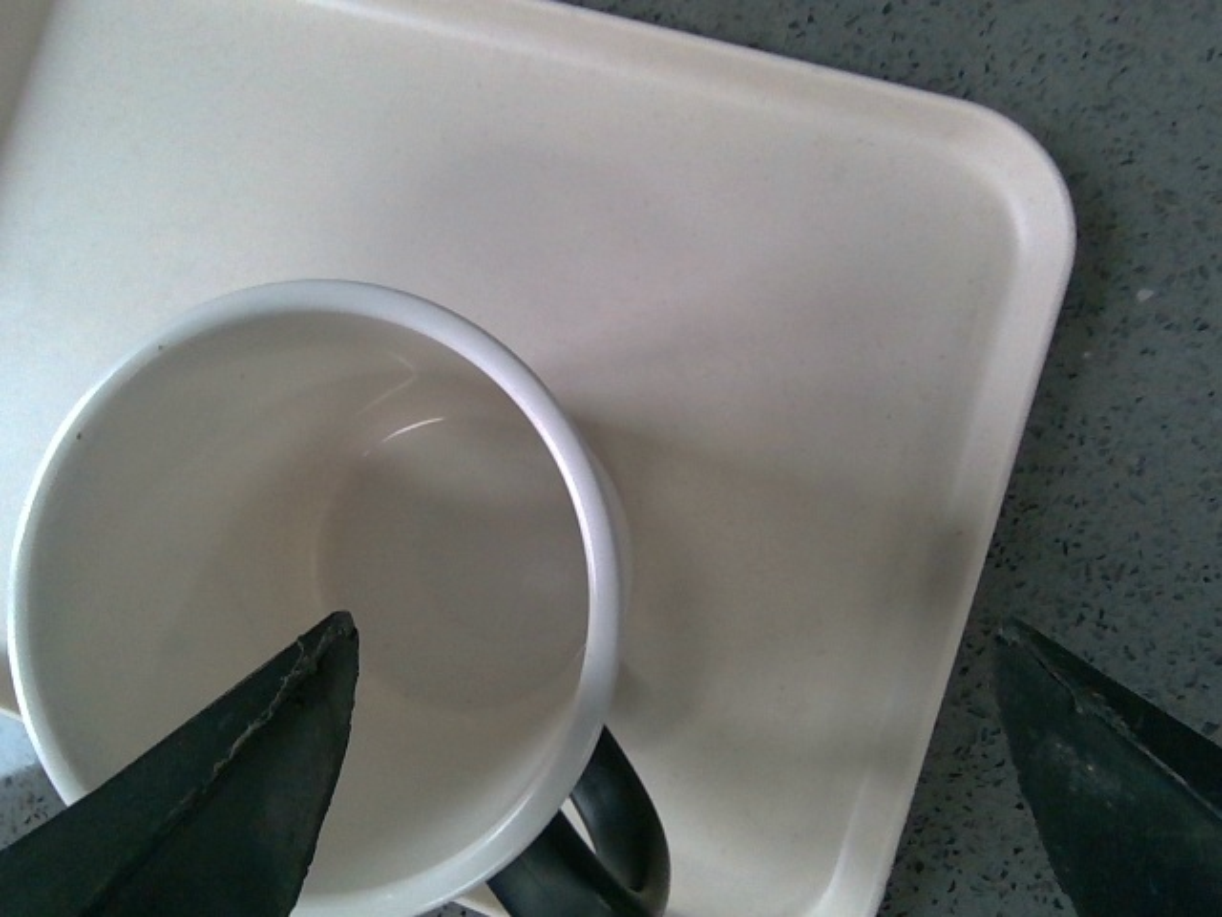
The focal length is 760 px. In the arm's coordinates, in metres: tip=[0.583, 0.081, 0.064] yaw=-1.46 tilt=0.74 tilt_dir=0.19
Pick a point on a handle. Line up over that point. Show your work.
Handle: pixel (558, 877)
Going straight down, the gripper lands at: (668, 637)
Error right in the image: about -0.017 m
Error up in the image: about -0.036 m
Image right, in the arm's axes = (cos(yaw), sin(yaw)) = (cos(-1.46), sin(-1.46)) = (0.111, -0.994)
Image up, in the arm's axes = (-sin(yaw), cos(yaw)) = (0.994, 0.111)
Move = error right * image right + error up * image up = -0.017 * (0.111, -0.994) + (-0.036) * (0.994, 0.111) = (-0.038, 0.013) m
Target = tip + move = (0.583, 0.081) + (-0.038, 0.013) = (0.545, 0.094) m
Distance to move = sqrt((-0.038)^2 + 0.013^2) = 0.040 m
Lined up already (within 0.02 m)? 0.040 >= 0.02, so no
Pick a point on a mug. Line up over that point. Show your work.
Mug: pixel (167, 530)
Going straight down, the gripper lands at: (668, 637)
Error right in the image: about -0.093 m
Error up in the image: about 0.017 m
Image right, in the arm's axes = (cos(yaw), sin(yaw)) = (cos(-1.46), sin(-1.46)) = (0.111, -0.994)
Image up, in the arm's axes = (-sin(yaw), cos(yaw)) = (0.994, 0.111)
Move = error right * image right + error up * image up = -0.093 * (0.111, -0.994) + 0.017 * (0.994, 0.111) = (0.007, 0.094) m
Target = tip + move = (0.583, 0.081) + (0.007, 0.094) = (0.590, 0.175) m
Distance to move = sqrt(0.007^2 + 0.094^2) = 0.094 m
Lined up already (within 0.02 m)? 0.094 >= 0.02, so no
